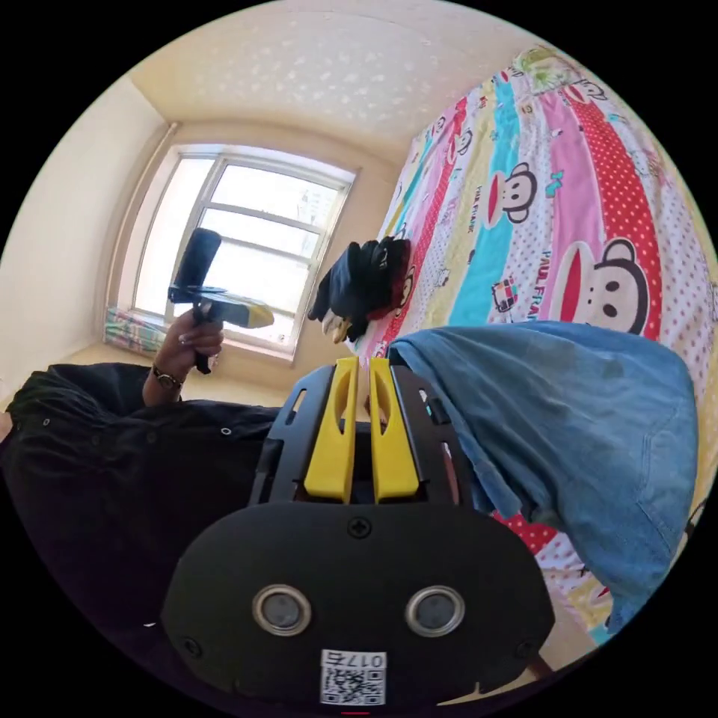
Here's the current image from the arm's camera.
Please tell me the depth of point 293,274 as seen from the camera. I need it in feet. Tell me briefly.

The depth is 5.6 ft.

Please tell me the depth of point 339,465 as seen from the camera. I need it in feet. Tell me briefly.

The depth is 0.2 ft.

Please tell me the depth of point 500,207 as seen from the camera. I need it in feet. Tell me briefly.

The depth is 1.1 ft.

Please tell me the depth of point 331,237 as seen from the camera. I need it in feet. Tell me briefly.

The depth is 5.0 ft.

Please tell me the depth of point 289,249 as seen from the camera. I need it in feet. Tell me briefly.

The depth is 5.3 ft.

